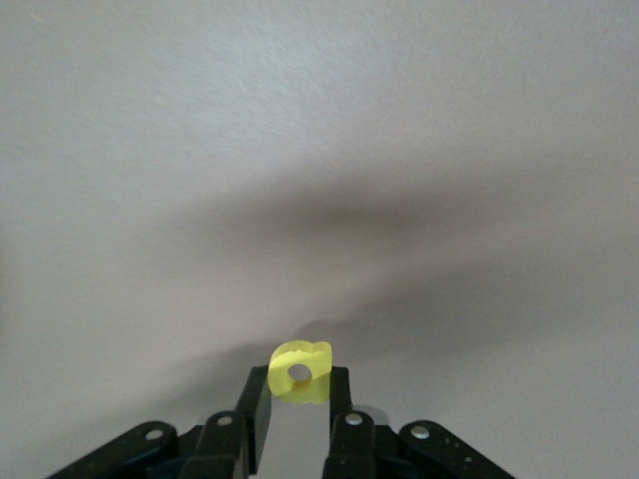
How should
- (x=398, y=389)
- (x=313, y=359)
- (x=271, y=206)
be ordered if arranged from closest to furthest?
(x=313, y=359) < (x=271, y=206) < (x=398, y=389)

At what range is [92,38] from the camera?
5.92 inches

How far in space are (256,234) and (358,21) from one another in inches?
3.76

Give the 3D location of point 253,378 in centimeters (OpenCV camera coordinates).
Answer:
(-2.7, 5.2, 14.9)

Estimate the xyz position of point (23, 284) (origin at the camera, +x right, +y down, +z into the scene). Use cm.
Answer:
(-13.6, 1.9, 17.4)

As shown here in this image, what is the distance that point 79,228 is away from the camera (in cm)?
16.8

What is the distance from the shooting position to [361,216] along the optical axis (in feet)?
0.554

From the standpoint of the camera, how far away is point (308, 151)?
0.162 m

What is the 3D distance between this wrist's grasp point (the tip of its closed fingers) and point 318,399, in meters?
0.016

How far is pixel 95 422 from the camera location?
7.53 inches

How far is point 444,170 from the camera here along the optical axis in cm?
16.5

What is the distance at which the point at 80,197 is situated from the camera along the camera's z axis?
16.5 cm

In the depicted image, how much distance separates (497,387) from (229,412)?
0.137 m

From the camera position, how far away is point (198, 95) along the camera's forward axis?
0.156 meters

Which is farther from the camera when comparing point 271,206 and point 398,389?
point 398,389

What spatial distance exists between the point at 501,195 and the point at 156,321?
16.6cm

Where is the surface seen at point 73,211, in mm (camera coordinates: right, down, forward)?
(-108, -14, 166)

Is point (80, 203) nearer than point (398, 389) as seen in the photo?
Yes

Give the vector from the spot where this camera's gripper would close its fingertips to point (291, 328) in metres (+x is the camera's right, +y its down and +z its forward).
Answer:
(-0.004, -0.023, 0.017)

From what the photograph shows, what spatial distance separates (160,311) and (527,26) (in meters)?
0.197

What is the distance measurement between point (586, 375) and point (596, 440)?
0.129ft

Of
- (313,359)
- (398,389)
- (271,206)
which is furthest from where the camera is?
(398,389)

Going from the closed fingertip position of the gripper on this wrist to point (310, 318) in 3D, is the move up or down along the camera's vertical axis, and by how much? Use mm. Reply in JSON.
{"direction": "up", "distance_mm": 28}

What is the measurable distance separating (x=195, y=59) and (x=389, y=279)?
0.404 ft

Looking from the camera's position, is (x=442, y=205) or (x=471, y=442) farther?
(x=471, y=442)

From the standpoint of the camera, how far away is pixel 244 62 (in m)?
0.153

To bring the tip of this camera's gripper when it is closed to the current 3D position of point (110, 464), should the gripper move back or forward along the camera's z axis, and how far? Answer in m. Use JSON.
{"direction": "back", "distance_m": 0.068}
